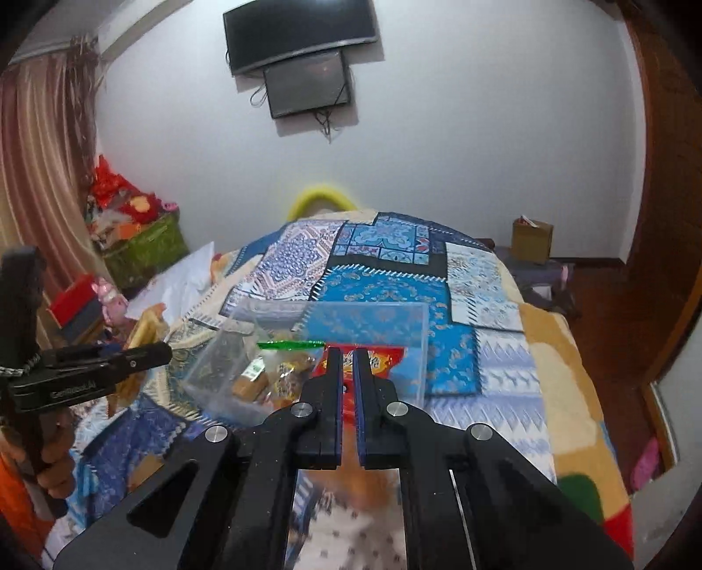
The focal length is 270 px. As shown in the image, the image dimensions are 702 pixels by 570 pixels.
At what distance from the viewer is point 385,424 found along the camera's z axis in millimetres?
77

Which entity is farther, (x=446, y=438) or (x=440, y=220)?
(x=440, y=220)

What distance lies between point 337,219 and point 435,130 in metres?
0.86

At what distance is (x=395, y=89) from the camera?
995 mm

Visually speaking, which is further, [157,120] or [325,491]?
[157,120]

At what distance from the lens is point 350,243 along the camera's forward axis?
0.56 meters

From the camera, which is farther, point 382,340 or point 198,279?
point 198,279

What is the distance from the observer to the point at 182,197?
1.46m

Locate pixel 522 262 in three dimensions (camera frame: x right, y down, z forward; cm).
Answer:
(86.6, -13.7, 109.7)

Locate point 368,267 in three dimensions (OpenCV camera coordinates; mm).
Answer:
(47, -44, 503)

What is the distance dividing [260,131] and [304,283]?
3.697 feet

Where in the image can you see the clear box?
[415, 333]

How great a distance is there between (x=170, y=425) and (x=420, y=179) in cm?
136.3

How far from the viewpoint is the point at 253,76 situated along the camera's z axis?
1010 millimetres

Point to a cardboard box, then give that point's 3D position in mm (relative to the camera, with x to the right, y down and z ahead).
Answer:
(532, 241), at (872, -226, 1015)

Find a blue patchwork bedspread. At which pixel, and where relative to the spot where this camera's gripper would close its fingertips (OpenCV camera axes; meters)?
(386, 285), offset (0.072, -0.045, 0.318)

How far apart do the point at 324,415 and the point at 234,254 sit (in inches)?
32.63

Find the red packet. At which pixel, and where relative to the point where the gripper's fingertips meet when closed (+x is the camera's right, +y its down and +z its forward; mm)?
(382, 358), offset (35, 25, 113)

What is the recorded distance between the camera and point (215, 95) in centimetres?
107.9

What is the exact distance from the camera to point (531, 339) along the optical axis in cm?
31.3

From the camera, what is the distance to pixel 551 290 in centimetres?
100.6
